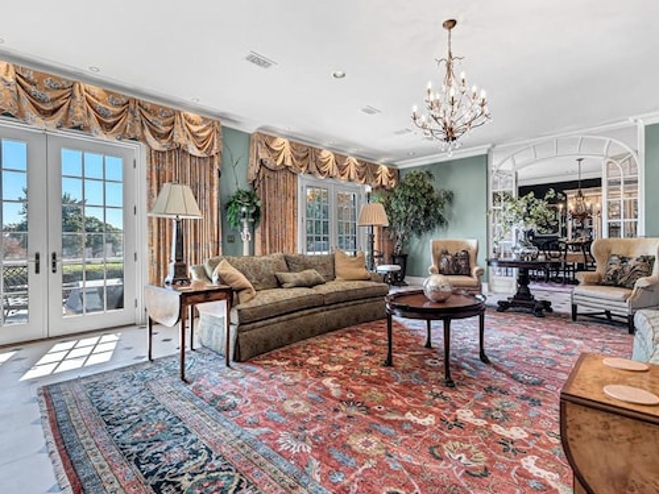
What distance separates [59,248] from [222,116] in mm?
2575

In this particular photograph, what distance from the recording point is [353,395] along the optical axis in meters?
2.35

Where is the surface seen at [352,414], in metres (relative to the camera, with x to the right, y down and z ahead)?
(0.13, 0.99, 2.11)

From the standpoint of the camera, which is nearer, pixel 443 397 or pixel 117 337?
pixel 443 397

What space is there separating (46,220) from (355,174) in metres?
4.99

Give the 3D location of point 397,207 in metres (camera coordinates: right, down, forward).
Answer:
(1.43, -0.84, 7.48)

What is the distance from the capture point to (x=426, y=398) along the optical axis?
7.57 feet

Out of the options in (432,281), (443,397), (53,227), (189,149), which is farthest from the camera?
(189,149)

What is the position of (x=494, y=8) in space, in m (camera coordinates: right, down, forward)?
(1.23, -1.78, 2.61)

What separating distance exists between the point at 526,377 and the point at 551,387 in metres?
0.20

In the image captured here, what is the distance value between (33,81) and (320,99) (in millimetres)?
2930

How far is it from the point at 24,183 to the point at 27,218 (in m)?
0.34

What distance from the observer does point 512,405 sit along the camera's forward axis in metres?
2.21

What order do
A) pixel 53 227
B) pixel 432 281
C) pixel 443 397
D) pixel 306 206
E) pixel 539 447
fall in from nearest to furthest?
pixel 539 447
pixel 443 397
pixel 432 281
pixel 53 227
pixel 306 206

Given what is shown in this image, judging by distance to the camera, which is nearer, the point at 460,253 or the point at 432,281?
the point at 432,281

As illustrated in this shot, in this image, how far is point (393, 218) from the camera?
758 cm

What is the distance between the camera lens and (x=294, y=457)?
5.61 feet

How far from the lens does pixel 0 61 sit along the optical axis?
3.12 metres

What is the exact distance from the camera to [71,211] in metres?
3.75

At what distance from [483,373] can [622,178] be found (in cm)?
521

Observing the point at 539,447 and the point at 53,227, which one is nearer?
the point at 539,447

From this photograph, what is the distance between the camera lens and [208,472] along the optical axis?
63.4 inches

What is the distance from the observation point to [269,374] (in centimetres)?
271
